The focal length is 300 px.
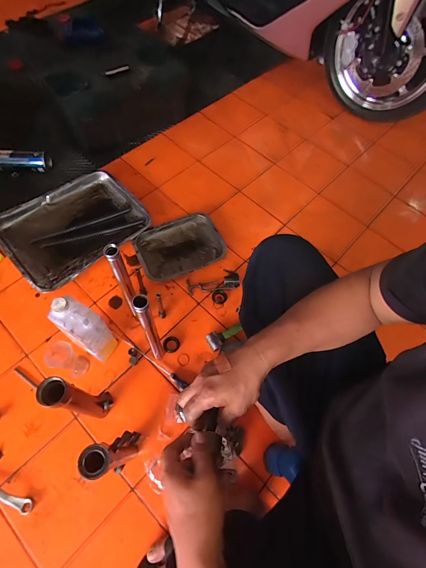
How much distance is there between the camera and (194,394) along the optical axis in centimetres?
40.2

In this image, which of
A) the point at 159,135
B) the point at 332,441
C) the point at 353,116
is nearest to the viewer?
the point at 332,441

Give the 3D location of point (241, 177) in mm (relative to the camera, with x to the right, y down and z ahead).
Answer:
(134, -499, 1400)

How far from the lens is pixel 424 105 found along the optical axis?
1.045m

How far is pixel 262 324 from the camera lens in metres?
0.510

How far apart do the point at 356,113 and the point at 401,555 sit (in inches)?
58.55

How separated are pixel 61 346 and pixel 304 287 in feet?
1.720

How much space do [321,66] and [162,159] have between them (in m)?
1.016

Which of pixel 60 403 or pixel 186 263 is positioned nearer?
pixel 60 403

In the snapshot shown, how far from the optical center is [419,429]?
27.3cm

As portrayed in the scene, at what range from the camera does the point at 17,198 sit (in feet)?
3.341

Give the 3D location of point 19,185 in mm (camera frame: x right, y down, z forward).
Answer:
(-648, -331, 1005)

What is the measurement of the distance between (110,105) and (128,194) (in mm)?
317

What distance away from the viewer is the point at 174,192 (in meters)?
1.003

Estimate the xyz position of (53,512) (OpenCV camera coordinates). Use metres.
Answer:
(-0.325, 0.464, 0.610)

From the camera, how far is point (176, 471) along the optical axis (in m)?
0.345

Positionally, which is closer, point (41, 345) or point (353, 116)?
point (41, 345)

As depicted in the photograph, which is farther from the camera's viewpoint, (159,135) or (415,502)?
(159,135)

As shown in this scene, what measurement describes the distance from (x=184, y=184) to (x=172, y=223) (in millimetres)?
174

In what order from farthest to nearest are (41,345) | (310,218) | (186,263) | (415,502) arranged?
1. (310,218)
2. (186,263)
3. (41,345)
4. (415,502)

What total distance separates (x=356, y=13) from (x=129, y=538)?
4.949ft

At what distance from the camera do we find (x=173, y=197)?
1006 mm

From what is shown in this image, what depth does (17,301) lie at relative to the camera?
805mm
